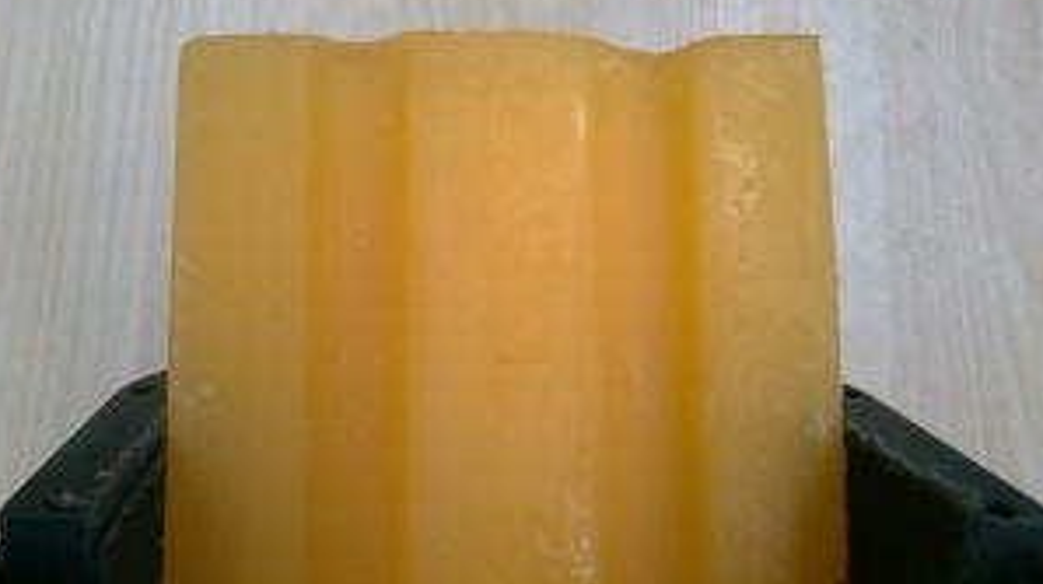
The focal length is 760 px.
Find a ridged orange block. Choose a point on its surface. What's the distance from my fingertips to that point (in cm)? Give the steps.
Where the fingertips would meet: pixel (481, 414), depth ≈ 11.4 cm
Ridged orange block: pixel (505, 533), depth ≈ 7.1 cm
Ahead = object depth - fingertip depth = 7.1 - 11.4 = -4.3 cm
Right of the fingertips ≈ -0.1 cm
Down from the fingertips ≈ 0.8 cm
Straight-line distance = √(ahead² + right² + down²) = √((-4.3)² + (-0.1)² + 0.8²) = 4.4 cm
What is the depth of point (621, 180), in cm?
7.4
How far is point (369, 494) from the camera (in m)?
0.07
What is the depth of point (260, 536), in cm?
7.3
